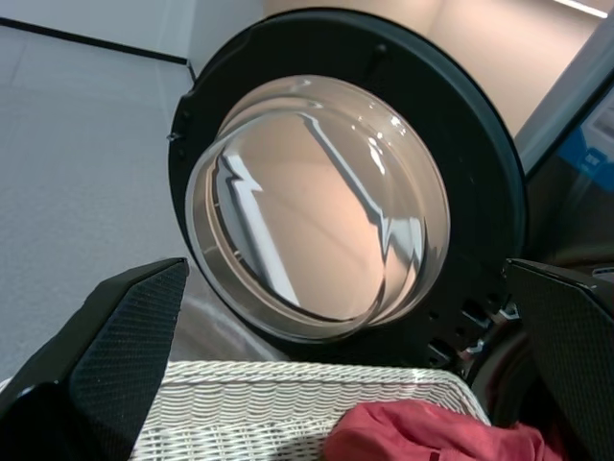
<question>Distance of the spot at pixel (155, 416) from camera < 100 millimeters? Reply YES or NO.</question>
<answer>NO</answer>
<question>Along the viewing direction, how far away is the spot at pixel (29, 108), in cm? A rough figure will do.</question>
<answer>about 104 centimeters</answer>
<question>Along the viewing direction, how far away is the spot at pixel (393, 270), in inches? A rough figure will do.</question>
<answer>about 15 inches</answer>
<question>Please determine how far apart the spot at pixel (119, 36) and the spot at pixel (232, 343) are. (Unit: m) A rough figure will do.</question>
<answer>about 1.37 meters</answer>
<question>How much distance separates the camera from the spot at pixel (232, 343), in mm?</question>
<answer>about 734 millimeters</answer>
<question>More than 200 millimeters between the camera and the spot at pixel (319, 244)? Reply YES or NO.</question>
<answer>YES</answer>
